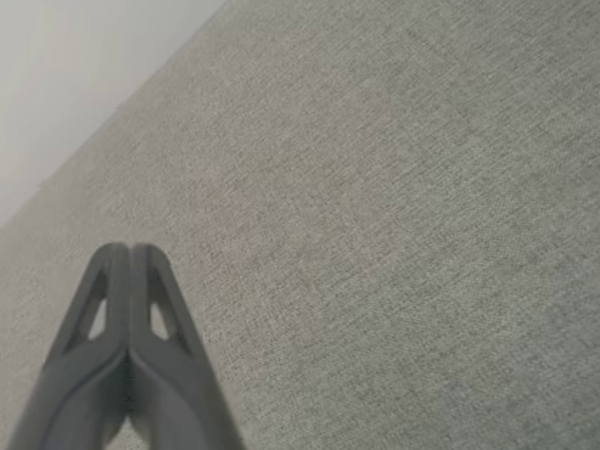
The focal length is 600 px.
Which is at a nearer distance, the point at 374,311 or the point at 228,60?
the point at 374,311

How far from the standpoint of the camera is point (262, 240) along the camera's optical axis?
240 mm

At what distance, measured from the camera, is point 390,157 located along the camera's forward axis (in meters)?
0.22

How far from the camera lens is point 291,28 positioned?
304 millimetres

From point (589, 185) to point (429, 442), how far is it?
3.05 inches

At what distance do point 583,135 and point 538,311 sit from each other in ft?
0.17

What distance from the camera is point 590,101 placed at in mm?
191

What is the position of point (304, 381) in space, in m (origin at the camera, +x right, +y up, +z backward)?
(0.000, -0.048, -0.201)

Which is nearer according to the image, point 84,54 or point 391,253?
point 391,253

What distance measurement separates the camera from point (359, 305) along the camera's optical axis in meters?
0.20

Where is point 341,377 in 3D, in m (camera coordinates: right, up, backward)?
(0.011, -0.045, -0.195)

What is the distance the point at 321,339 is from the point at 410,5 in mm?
140

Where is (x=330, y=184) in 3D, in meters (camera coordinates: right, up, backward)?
(0.010, 0.015, -0.233)

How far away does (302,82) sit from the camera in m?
0.27

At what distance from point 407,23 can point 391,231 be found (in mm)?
93

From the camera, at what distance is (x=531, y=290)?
0.578 feet

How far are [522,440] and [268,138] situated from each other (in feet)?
0.50

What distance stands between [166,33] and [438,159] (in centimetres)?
39.5

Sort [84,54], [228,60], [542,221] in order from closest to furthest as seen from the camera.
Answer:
1. [542,221]
2. [228,60]
3. [84,54]

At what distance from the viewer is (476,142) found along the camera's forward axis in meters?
0.21

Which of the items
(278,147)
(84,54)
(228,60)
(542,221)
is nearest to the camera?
(542,221)

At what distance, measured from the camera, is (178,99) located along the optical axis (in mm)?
351

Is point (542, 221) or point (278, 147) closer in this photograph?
point (542, 221)
